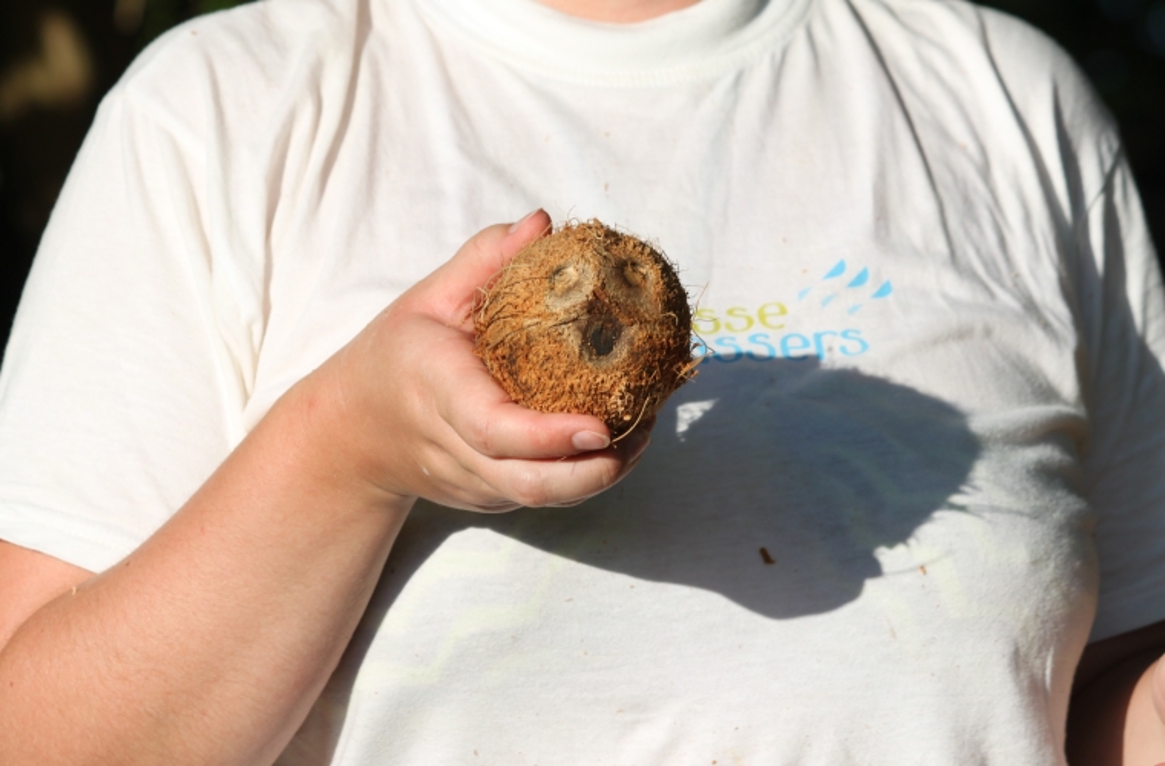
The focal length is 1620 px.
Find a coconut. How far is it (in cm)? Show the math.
Location: (587, 327)
Edges: (479, 301), (690, 350)
Apparent span = √((690 − 479)² + (350 − 301)²) = 217 px
True span ≈ 9.5 cm
Depth = focal length × true span / apparent span = 1620 × 9.5 / 217 = 70.9 cm
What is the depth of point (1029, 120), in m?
0.951
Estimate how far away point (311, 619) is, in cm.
74.4
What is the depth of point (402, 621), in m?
0.769
